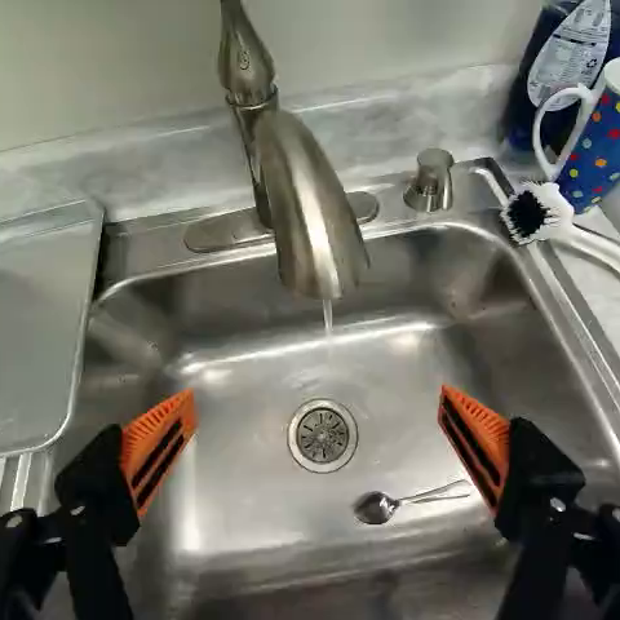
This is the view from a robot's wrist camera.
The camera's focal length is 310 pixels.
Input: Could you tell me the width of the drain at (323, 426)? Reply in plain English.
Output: I'd put it at 4.4 in.
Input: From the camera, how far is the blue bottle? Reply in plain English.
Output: It's about 11.4 in away.
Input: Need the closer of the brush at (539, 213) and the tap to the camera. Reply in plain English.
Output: The tap, by the look of it.
